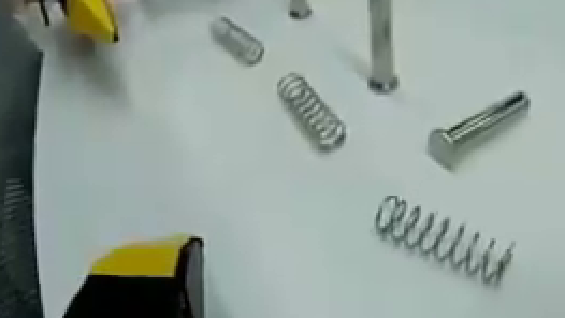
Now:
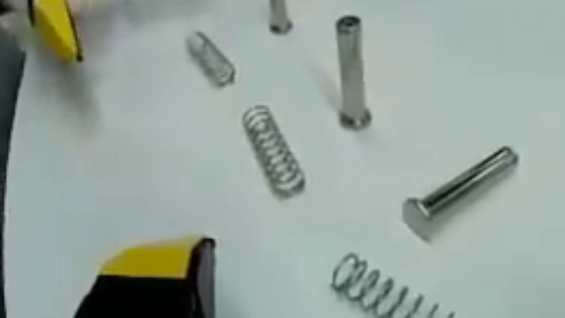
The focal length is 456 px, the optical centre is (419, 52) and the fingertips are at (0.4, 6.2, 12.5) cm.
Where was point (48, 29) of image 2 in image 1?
[83, 11]
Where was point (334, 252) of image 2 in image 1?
[375, 196]
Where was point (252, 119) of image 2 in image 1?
[287, 86]
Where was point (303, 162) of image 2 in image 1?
[342, 118]
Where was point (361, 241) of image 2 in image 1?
[400, 184]
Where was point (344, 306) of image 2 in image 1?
[389, 246]
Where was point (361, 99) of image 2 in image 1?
[390, 67]
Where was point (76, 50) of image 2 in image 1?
[112, 29]
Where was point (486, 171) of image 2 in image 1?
[502, 112]
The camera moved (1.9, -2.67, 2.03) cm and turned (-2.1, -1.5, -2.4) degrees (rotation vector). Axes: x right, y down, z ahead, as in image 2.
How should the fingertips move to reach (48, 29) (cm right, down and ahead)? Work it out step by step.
Same point in image 1: (83, 11)
Lens distortion: too large to triangulate
Depth by eye ~ 19.5 cm
Right of the camera ~ -21.0 cm
Down from the camera ~ -1.3 cm
From the fingertips = (right, down, depth) - fingertips = (-21.0, -1.3, 19.5) - (0.4, 6.2, 12.5) = (-21.4, -7.5, 7.0) cm
Between the fingers? no
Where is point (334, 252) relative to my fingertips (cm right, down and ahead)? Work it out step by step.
Same point in image 1: (375, 196)
Lens distortion: too large to triangulate
Depth by eye ~ 16.7 cm
Right of the camera ~ -3.4 cm
Down from the camera ~ 8.0 cm
From the fingertips = (right, down, depth) - fingertips = (-3.4, 8.0, 16.7) - (0.4, 6.2, 12.5) = (-3.8, 1.8, 4.2) cm
Between the fingers? no
